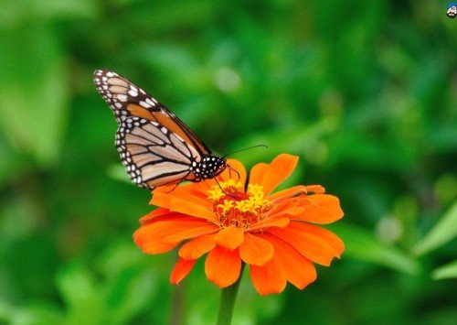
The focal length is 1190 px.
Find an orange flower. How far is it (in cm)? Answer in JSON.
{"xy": [245, 226], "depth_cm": 41.0}
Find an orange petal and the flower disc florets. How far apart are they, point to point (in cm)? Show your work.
Orange petal: at (307, 244), depth ≈ 37.9 cm
Flower disc florets: at (239, 203), depth ≈ 41.7 cm
Gap across the image ≈ 2.4 cm
Depth gap = 41.7 - 37.9 = 3.8 cm
Total distance = √(gap across the image² + depth gap²) = √(2.4² + 3.8²) = 4.5 cm
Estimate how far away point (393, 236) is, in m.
0.64
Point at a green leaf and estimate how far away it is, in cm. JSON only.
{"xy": [375, 250], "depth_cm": 52.9}
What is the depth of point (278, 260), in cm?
37.7
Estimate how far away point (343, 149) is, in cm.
63.1
